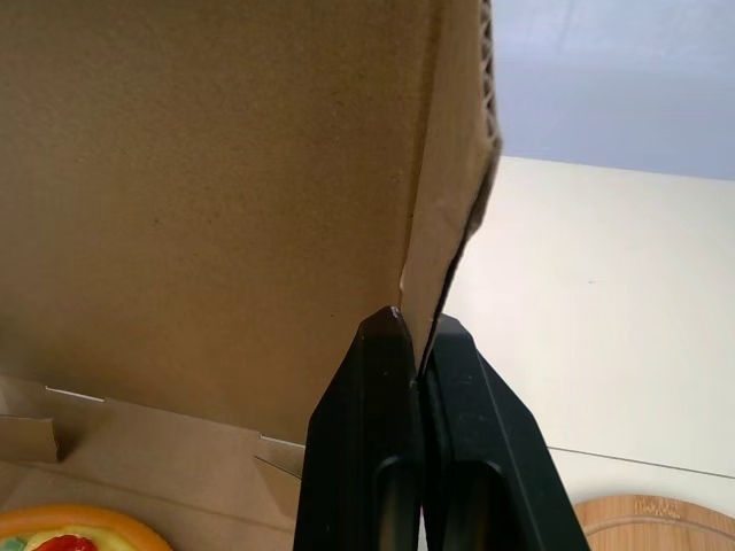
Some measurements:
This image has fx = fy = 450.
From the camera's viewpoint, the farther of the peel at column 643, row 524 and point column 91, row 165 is the peel at column 643, row 524.
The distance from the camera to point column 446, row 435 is 6.1 centimetres.
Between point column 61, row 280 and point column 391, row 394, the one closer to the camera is point column 391, row 394.
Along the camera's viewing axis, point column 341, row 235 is 11.1 centimetres out.
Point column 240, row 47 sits 8.4 centimetres from the camera.
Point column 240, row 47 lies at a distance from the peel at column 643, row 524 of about 26.5 centimetres.
